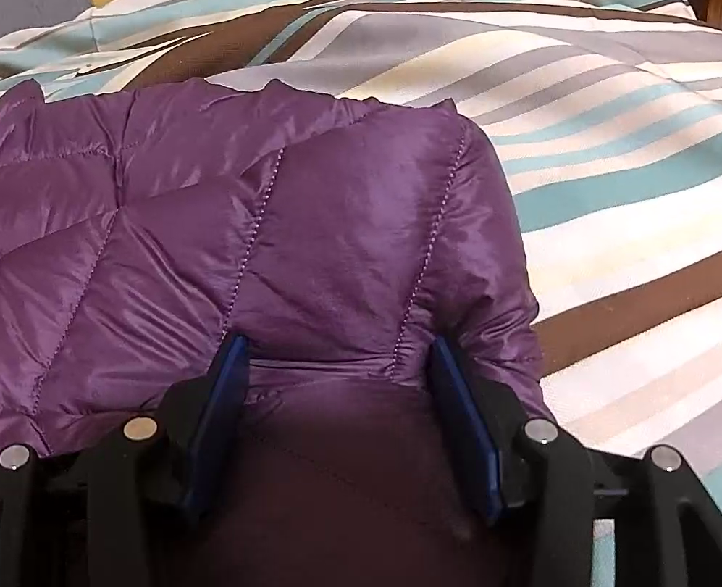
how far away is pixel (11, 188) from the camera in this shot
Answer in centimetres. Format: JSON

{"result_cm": 15.1}

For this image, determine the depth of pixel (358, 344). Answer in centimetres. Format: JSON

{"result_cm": 11.3}

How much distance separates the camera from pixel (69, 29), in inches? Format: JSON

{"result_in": 19.6}

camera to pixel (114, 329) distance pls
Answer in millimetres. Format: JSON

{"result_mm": 116}

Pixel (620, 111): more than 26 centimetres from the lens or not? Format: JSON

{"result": false}

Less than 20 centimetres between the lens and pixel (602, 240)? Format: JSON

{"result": true}

